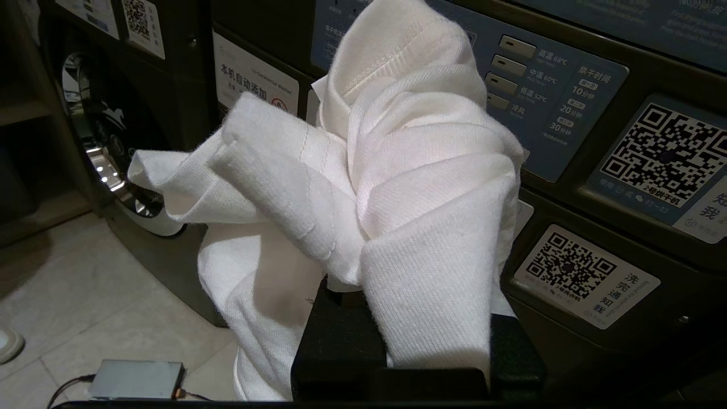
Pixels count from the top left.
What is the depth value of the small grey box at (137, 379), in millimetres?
1026 mm
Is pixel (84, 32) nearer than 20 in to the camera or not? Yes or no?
no
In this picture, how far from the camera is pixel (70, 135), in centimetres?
120.8 cm
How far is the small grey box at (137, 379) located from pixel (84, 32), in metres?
0.888 m
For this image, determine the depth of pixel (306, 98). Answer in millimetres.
448 mm
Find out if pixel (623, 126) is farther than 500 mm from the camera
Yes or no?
no
